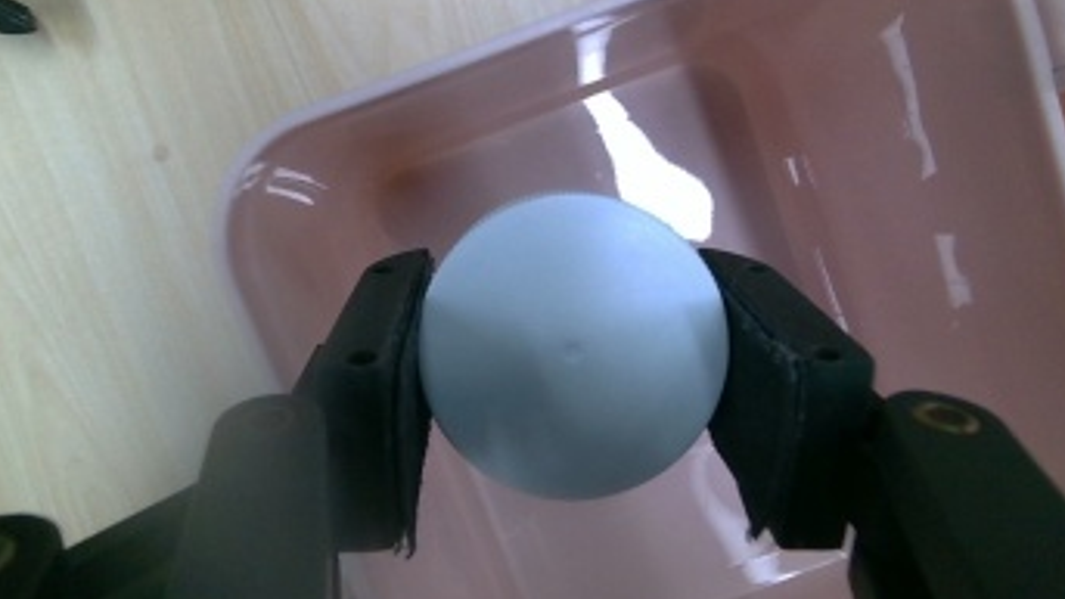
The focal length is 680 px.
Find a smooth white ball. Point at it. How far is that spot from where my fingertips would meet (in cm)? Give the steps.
Where the fingertips would meet: pixel (555, 302), depth ≈ 11.2 cm
Smooth white ball: pixel (572, 318), depth ≈ 8.5 cm
Ahead = object depth - fingertip depth = 8.5 - 11.2 = -2.7 cm
Right of the fingertips ≈ 0.0 cm
Down from the fingertips ≈ 0.0 cm
Distance = √(ahead² + right² + down²) = √((-2.7)² + 0.0² + 0.0²) = 2.7 cm
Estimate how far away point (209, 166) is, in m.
0.251
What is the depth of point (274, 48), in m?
0.246
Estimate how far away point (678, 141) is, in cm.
24.9
